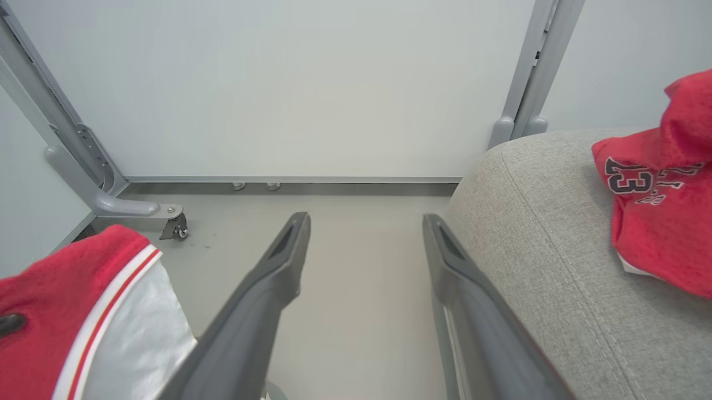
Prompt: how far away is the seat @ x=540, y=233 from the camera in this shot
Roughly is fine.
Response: 10 inches

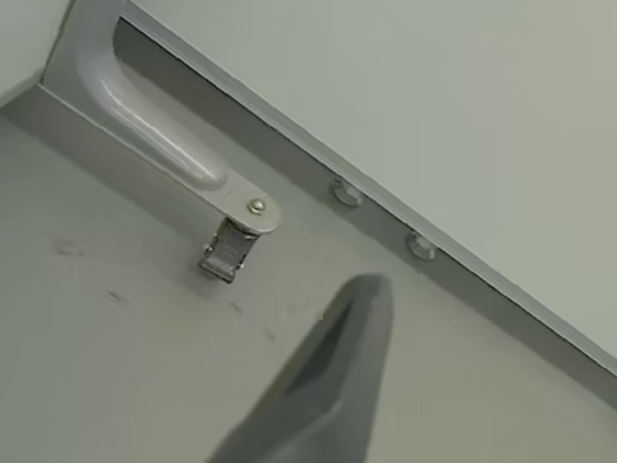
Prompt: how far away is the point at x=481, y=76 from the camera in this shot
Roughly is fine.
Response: 25 inches

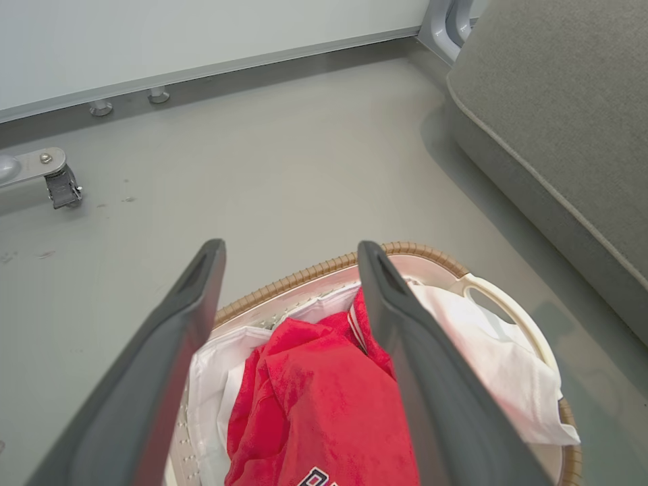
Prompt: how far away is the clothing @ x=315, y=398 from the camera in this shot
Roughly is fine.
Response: 9 inches

